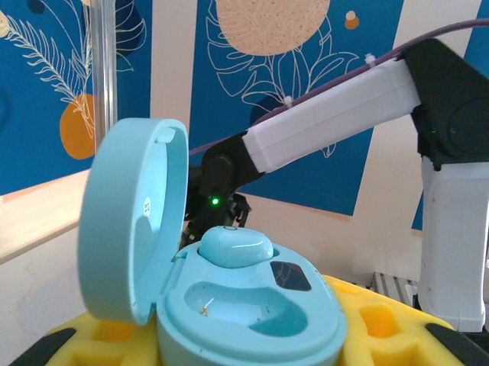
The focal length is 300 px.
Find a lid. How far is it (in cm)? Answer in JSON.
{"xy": [133, 207], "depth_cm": 5.9}
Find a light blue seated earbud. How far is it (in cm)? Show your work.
Position in the image: (230, 247)
Edge pixels: (199, 247), (273, 247)
Size in pixels = 273 - 199 = 74 px
Physical size: about 2.3 cm
Depth = focal length * physical size / size in pixels = 300 * 2.3 / 74 = 9.3 cm
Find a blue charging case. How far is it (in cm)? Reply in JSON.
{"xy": [237, 300], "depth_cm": 7.7}
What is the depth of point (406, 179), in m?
0.626
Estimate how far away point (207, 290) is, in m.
0.078
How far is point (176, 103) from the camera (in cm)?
73.0
